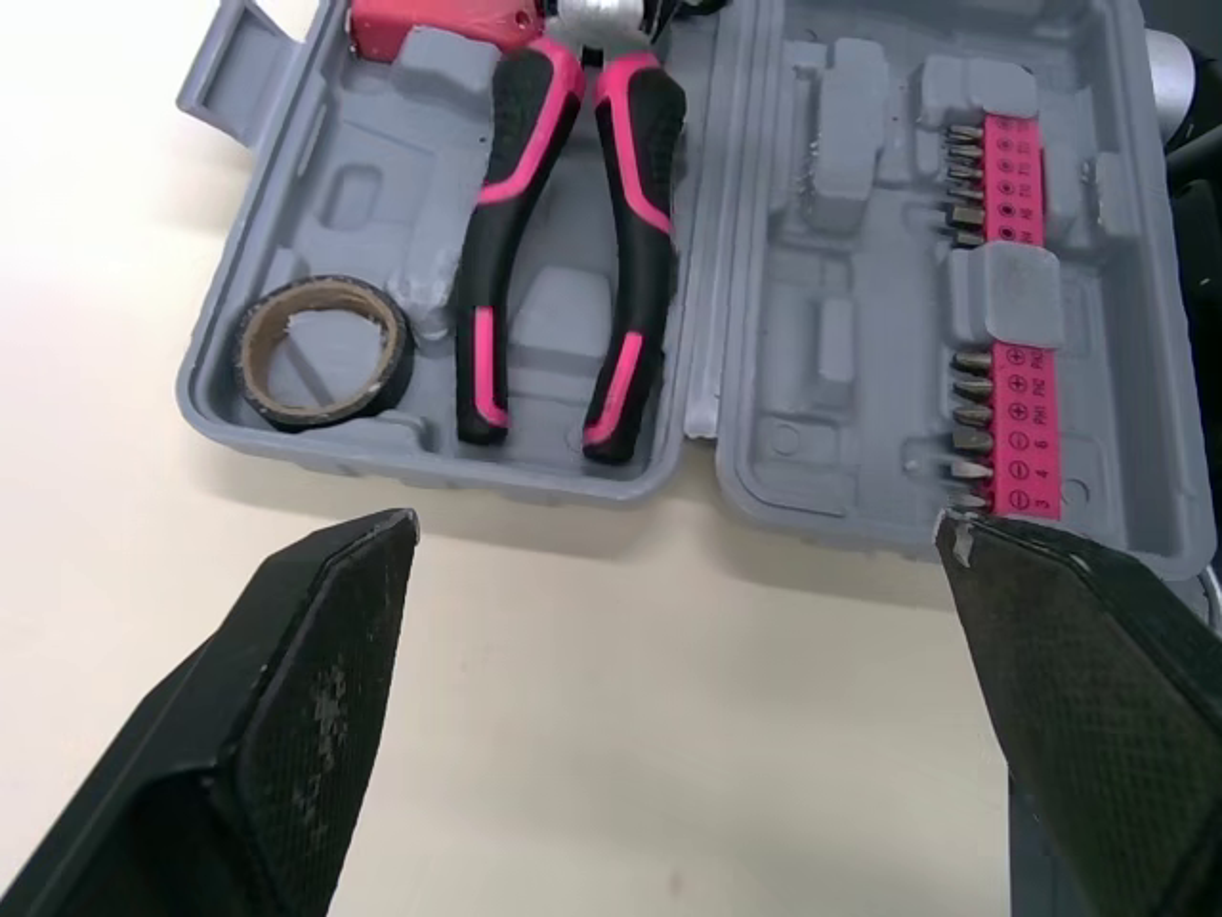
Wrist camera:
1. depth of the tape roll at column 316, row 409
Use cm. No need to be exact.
18 centimetres
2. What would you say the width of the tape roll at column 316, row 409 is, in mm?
42 millimetres
